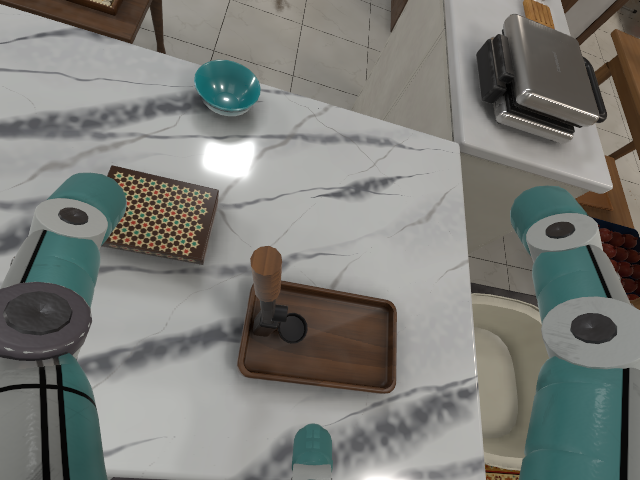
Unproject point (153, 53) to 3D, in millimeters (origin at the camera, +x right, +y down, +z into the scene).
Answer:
(-328, -367, 717)

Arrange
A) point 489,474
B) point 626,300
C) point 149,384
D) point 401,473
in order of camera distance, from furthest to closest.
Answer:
point 489,474, point 401,473, point 149,384, point 626,300

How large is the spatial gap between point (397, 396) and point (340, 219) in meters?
0.325

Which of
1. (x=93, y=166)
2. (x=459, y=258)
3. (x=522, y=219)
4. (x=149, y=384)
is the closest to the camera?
(x=522, y=219)

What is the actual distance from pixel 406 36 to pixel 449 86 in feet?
1.833

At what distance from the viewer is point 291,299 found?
1.957 ft

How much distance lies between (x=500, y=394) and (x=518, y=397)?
0.046 m

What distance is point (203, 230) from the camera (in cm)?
54.9

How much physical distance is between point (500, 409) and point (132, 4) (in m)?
1.675

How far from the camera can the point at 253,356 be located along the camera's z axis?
0.546 metres

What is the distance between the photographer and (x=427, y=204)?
776mm

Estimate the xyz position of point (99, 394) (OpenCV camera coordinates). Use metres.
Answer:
(-0.294, 0.206, 0.486)

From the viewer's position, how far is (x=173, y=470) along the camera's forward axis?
47.8 centimetres

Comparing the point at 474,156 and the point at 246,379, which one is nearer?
the point at 246,379

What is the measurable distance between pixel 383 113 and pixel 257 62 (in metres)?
0.892

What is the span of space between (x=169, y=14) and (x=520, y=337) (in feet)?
7.204

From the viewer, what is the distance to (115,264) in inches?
21.73

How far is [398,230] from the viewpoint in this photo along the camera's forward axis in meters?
0.728

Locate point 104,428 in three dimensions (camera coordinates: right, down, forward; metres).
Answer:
(-0.280, 0.245, 0.474)

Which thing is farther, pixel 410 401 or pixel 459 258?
pixel 459 258

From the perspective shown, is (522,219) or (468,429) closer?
(522,219)

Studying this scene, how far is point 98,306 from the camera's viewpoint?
52.4 centimetres

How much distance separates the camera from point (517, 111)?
2.955ft
